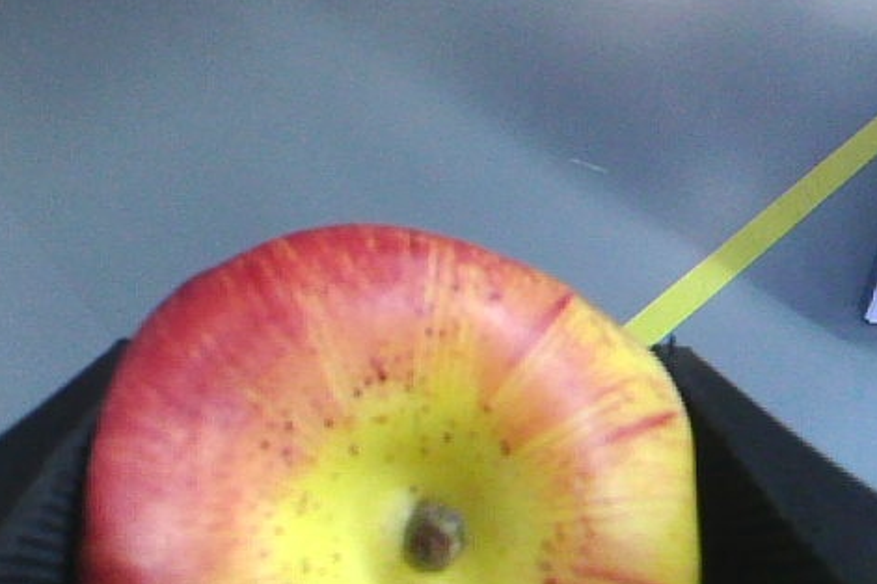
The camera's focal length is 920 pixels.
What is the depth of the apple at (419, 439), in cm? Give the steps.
Physical span ≈ 6.0 cm
Edge pixels: (94, 439), (689, 439)
Span in the image = 689 − 94 = 595 px
Depth = focal length × physical span / span in the image = 920 × 6.0 / 595 = 9.3 cm
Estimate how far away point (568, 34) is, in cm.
201.3
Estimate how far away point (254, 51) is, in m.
2.104
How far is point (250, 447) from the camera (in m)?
0.089
